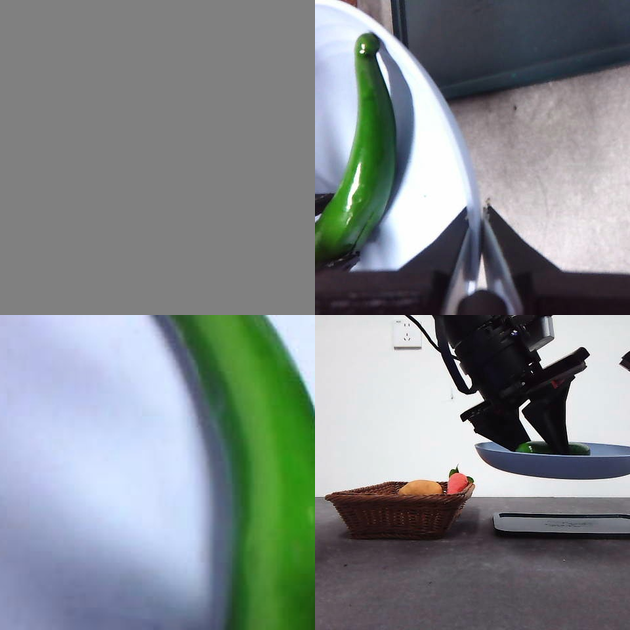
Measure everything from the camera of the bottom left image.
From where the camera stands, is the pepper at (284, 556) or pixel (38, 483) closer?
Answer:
the pepper at (284, 556)
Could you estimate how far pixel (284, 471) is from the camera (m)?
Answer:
0.129m
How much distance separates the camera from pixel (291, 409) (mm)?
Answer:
136mm
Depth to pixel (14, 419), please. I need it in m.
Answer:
0.159m
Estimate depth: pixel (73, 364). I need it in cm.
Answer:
16.5cm
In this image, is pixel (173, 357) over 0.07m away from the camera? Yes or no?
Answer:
yes
